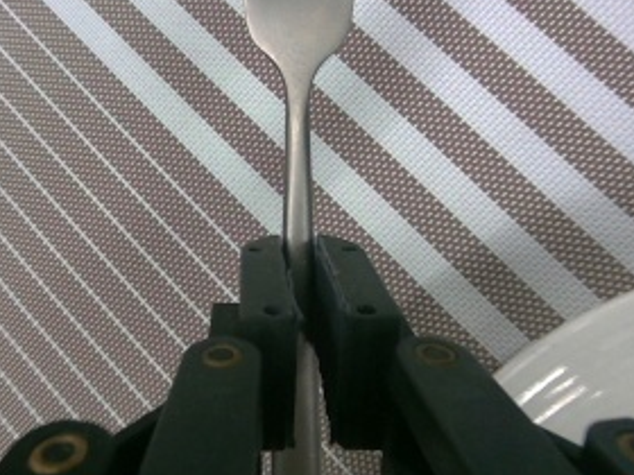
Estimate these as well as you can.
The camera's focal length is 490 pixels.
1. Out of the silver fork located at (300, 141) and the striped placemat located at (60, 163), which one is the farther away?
The striped placemat
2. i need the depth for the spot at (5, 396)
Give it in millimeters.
Around 177mm
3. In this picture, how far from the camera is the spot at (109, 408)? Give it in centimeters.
Around 17.2cm
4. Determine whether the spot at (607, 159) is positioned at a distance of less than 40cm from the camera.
Yes
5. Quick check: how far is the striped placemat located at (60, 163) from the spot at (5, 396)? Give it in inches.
Around 3.7in
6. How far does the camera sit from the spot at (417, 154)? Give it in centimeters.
Around 16.3cm
